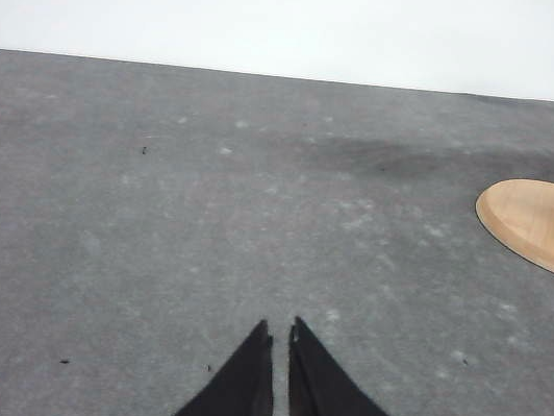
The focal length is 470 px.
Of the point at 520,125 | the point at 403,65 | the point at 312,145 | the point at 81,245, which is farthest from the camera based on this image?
the point at 403,65

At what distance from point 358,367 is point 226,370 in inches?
7.26

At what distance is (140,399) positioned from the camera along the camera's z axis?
0.754 ft

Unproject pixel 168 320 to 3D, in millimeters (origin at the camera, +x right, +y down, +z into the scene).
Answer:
(-64, 66, 276)

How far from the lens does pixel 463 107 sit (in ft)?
2.288

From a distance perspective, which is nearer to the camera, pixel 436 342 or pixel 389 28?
pixel 436 342

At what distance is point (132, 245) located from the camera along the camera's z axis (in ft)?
1.090

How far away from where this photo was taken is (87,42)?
0.672m

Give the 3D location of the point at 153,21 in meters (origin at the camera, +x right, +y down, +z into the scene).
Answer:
(-0.170, -0.257, 0.666)

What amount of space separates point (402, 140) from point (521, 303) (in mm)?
277

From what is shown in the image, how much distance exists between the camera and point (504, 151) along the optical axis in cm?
57.2

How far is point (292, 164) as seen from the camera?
474 millimetres

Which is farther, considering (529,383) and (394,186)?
(394,186)

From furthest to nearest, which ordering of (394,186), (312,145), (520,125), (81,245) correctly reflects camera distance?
(520,125)
(312,145)
(394,186)
(81,245)

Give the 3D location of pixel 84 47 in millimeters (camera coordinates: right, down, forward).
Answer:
(-269, -224, 675)

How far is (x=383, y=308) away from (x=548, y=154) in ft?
1.306

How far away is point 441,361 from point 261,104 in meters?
0.415

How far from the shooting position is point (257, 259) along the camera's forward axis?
0.337 m

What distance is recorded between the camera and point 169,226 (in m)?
0.357

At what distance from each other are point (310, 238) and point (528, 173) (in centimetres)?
30.3

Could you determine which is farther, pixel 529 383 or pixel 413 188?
pixel 413 188

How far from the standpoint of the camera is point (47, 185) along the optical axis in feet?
1.265

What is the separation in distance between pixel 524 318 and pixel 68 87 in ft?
1.762
